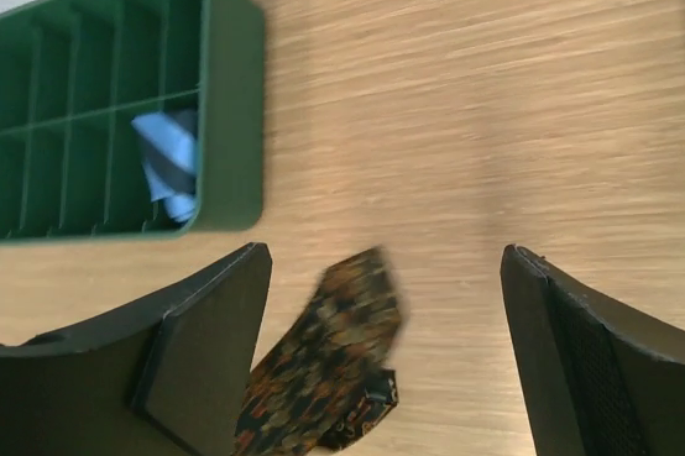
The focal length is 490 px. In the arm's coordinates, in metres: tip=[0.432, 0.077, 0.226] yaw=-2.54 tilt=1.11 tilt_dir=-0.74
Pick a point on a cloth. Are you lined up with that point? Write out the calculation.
Cloth: at (307, 384)
Where the gripper would land if it went straight down: (511, 275)
Offset right in the picture: about -0.161 m
Offset up in the picture: about -0.086 m
Picture right, in the arm's axes = (cos(yaw), sin(yaw)) = (cos(-2.54), sin(-2.54)) = (-0.824, -0.566)
Picture up, in the arm's axes = (-sin(yaw), cos(yaw)) = (0.566, -0.824)
Move = offset right * picture right + offset up * picture up = -0.161 * (-0.824, -0.566) + (-0.086) * (0.566, -0.824) = (0.084, 0.162) m
Goal = tip + move = (0.432, 0.077) + (0.084, 0.162) = (0.516, 0.239) m
Distance to move = sqrt(0.084^2 + 0.162^2) = 0.182 m
Lined up (within 0.02 m)? 0.182 >= 0.02, so no
